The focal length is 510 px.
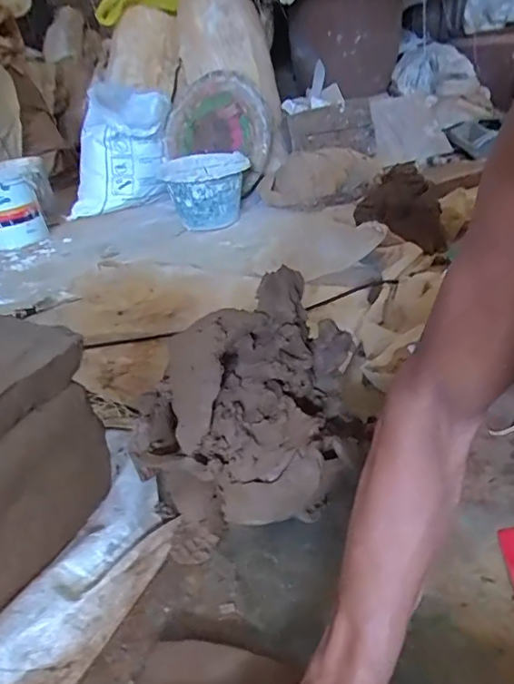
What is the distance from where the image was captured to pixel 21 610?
1.583 ft

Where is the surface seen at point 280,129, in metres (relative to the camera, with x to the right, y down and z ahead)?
(0.069, -0.634, 1.521)

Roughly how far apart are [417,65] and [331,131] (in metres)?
0.61

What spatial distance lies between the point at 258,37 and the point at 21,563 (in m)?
1.60

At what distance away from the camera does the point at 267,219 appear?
141.6 cm

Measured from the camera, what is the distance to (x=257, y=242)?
129.2 centimetres

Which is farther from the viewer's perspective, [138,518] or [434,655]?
[138,518]

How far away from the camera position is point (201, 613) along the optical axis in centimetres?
49.4

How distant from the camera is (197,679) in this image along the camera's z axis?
0.43m

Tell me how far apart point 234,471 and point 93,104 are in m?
1.34

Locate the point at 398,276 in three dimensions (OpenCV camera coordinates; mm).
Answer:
(267, -124, 965)

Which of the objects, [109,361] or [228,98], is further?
[228,98]

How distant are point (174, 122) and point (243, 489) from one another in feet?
4.25

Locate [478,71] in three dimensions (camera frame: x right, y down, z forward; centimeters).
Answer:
(81.9, -100.3, 189.1)

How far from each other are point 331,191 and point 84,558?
3.971 ft

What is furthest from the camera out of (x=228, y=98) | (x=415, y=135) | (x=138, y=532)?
(x=415, y=135)

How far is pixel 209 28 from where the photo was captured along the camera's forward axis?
4.926ft

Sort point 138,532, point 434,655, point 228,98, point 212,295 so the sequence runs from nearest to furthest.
1. point 434,655
2. point 138,532
3. point 212,295
4. point 228,98

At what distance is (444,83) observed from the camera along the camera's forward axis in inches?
74.47

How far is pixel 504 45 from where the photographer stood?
1.90 metres

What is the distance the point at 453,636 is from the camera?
45.4 centimetres

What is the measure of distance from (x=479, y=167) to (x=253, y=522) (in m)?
1.33
